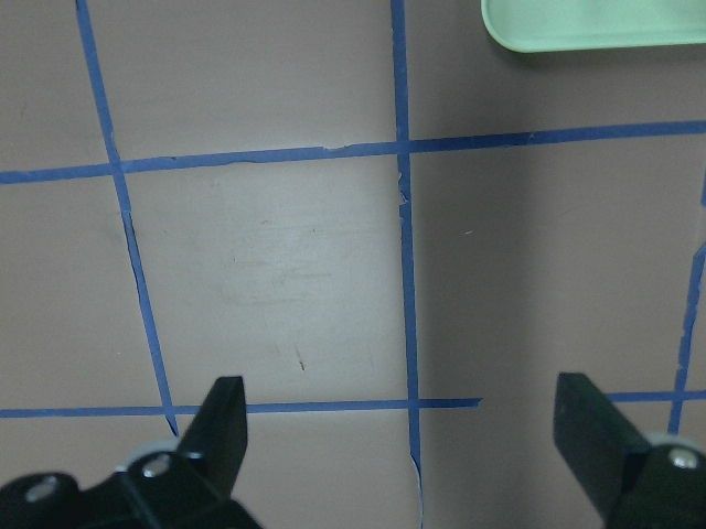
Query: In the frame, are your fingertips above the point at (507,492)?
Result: Yes.
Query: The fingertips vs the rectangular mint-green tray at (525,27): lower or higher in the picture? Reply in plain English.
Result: In the picture, the fingertips appear lower than the rectangular mint-green tray at (525,27).
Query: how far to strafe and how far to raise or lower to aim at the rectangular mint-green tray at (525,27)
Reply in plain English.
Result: The in-plane displacement between the gripper axis and the rectangular mint-green tray at (525,27) amounts to 102 mm to the right and 162 mm up.
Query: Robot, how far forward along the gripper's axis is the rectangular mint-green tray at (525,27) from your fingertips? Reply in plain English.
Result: To be level with the rectangular mint-green tray at (525,27), the gripper must still advance 259 mm.
